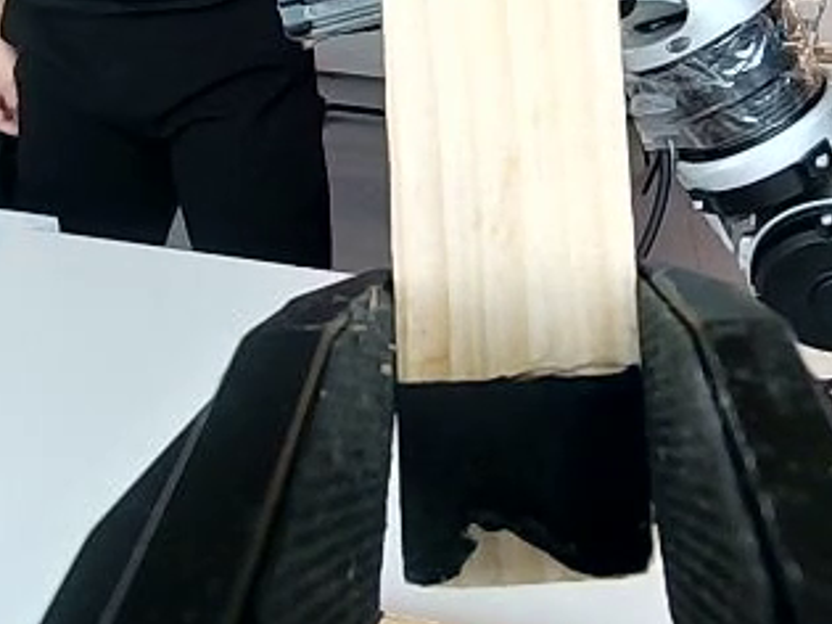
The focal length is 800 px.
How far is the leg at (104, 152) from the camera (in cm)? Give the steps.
Physical size ≈ 17.4 cm
Edges: (17, 150), (167, 155)
Size in the image = √((167 − 17)² + (155 − 150)²) = 150 px
Distance from the camera = focal length × physical size / size in the image = 800 × 17.4 / 150 = 92.8 cm
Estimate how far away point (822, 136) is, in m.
0.32
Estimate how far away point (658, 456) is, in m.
0.08
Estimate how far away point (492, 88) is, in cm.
9.9
